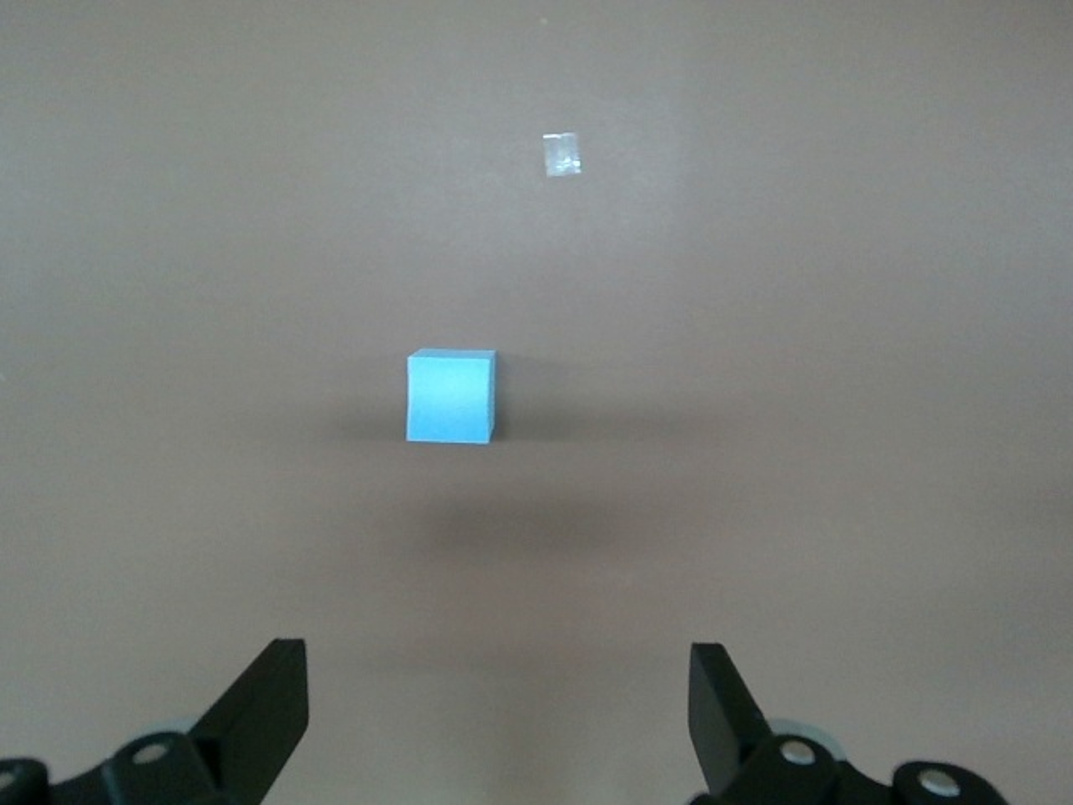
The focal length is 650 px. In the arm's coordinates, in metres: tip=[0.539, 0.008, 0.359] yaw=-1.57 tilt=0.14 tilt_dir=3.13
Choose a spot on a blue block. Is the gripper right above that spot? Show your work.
Blue block: at (453, 381)
Where the gripper would land: (528, 386)
Gap right in the picture ≈ -0.051 m
Gap up in the picture ≈ 0.016 m
Picture right, in the arm's axes = (cos(yaw), sin(yaw)) = (cos(-1.57), sin(-1.57)) = (0.001, -1.000)
Picture up, in the arm's axes = (-sin(yaw), cos(yaw)) = (1.000, 0.001)
Move = gap right * picture right + gap up * picture up = -0.051 * (0.001, -1.000) + 0.016 * (1.000, 0.001) = (0.016, 0.051) m
Goal = tip + move = (0.539, 0.008) + (0.016, 0.051) = (0.555, 0.059) m
Distance to move = sqrt(0.016^2 + 0.051^2) = 0.053 m
Lined up (within 0.02 m)? 0.053 >= 0.02, so no
